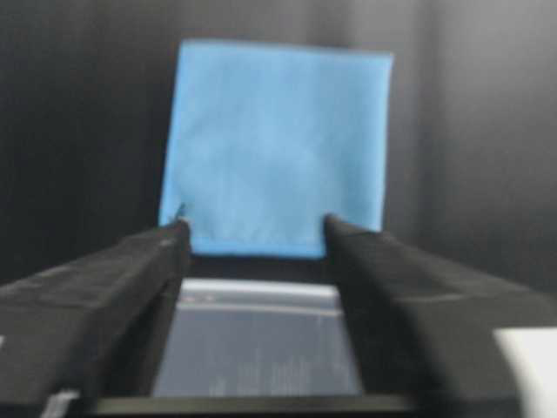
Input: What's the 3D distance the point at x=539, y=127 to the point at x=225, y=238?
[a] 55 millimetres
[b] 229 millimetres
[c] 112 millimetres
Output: [b] 229 millimetres
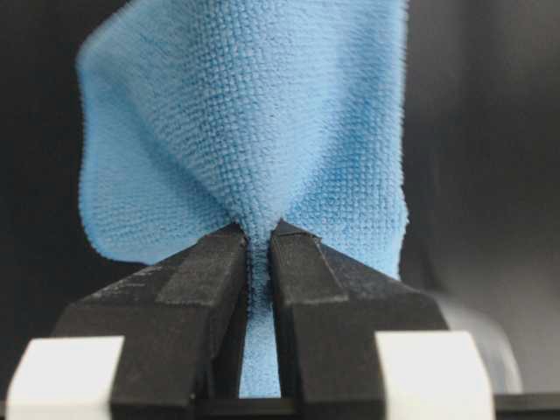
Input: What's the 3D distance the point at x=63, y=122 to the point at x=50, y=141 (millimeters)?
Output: 15 millimetres
